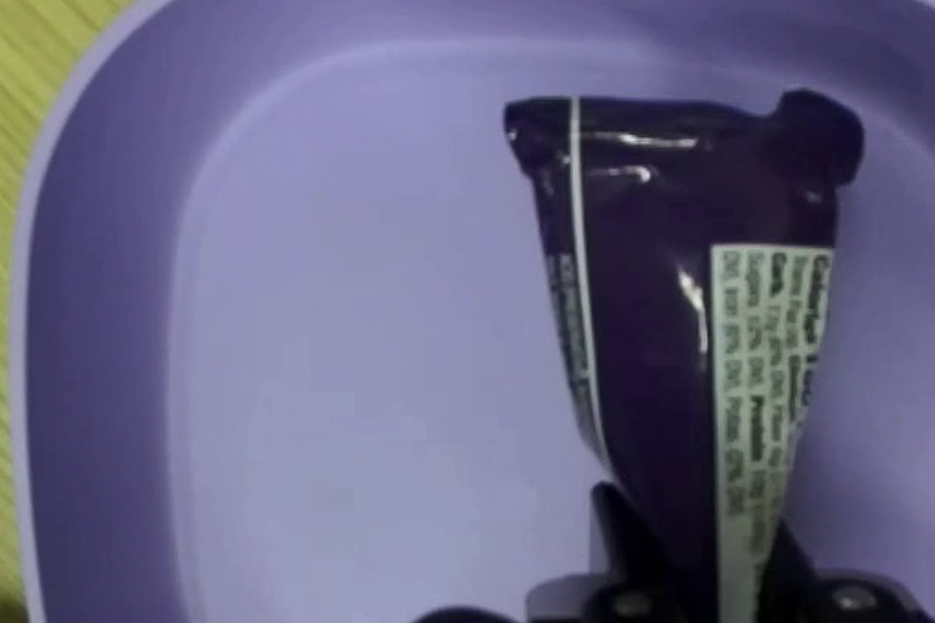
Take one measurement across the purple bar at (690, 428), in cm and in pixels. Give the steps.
Real span: about 6.4 cm
Edges: (681, 102), (696, 605)
Apparent span = sqrt((696 - 681)^2 + (605 - 102)^2) = 503 px
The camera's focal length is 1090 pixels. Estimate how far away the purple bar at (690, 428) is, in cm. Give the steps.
Distance from the camera = focal length * real span / apparent span = 1090 * 6.4 / 503 = 13.9 cm
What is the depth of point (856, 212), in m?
0.176
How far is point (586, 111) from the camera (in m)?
0.135
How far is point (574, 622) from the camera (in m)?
0.127
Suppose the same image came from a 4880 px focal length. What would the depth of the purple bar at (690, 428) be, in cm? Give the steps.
Distance from the camera = focal length * real span / apparent span = 4880 * 6.4 / 503 = 62.1 cm
